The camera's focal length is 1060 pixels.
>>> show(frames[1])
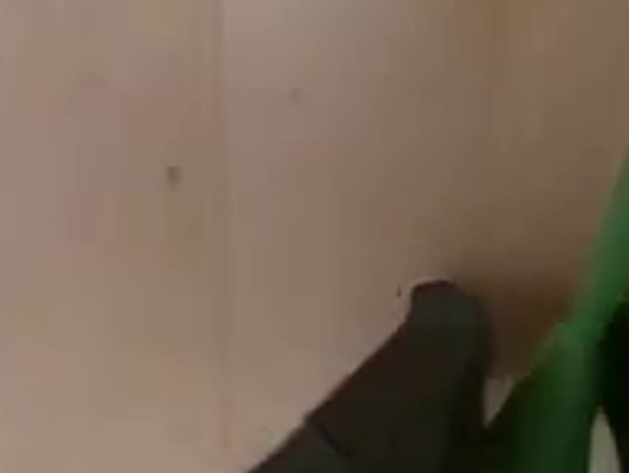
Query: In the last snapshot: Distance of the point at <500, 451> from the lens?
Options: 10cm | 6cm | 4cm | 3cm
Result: 10cm
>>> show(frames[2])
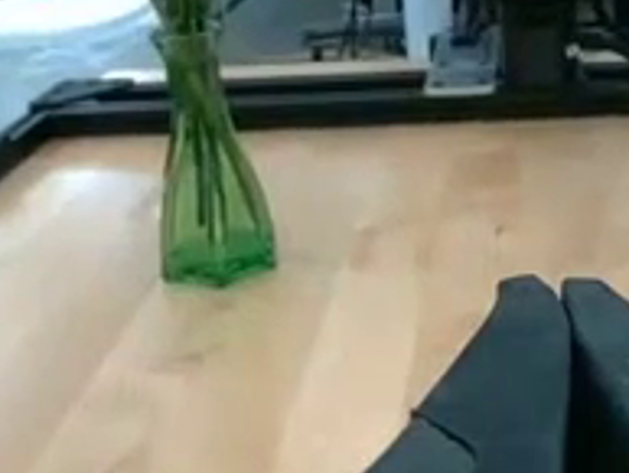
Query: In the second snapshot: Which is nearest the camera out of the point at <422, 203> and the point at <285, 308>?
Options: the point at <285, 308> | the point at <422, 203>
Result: the point at <285, 308>
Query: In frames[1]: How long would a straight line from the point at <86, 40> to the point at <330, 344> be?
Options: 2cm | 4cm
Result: 4cm
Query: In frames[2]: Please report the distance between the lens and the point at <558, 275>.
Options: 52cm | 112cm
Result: 52cm
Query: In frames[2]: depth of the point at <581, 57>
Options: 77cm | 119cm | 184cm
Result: 77cm
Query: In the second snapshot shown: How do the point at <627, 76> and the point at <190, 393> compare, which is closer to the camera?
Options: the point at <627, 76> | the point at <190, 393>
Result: the point at <190, 393>
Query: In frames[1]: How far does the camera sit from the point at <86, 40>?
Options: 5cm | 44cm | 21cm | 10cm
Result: 10cm
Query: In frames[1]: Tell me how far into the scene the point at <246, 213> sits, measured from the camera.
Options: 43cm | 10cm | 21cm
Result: 10cm
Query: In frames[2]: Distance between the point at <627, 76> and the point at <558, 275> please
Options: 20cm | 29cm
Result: 29cm
